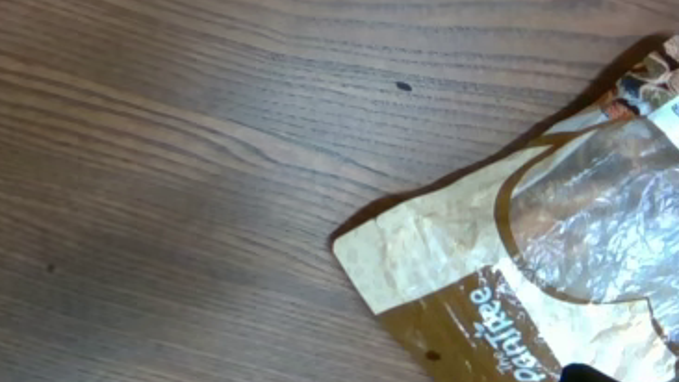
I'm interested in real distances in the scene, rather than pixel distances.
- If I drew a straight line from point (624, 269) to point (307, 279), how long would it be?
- The distance is about 15.3 cm.
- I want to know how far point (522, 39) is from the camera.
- Approximately 34.0 cm.
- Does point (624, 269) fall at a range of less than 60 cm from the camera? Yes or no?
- yes
